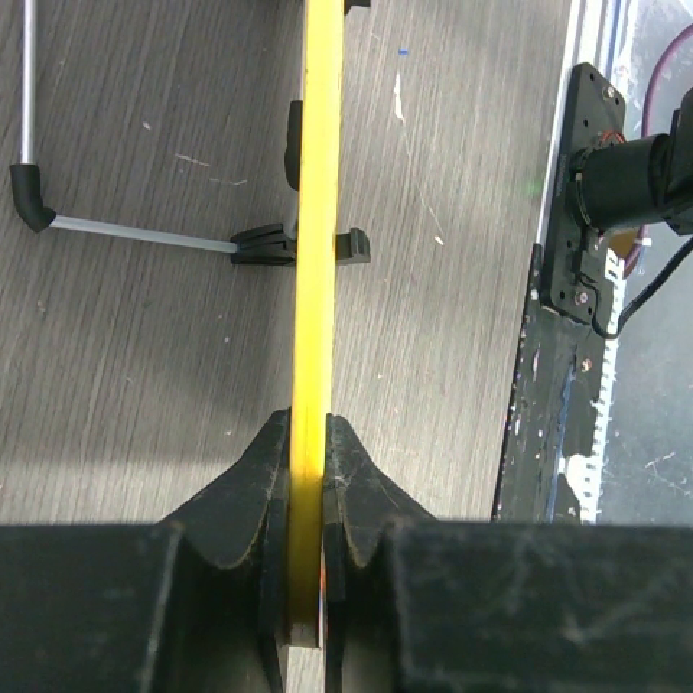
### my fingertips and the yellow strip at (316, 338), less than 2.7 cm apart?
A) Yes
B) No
B

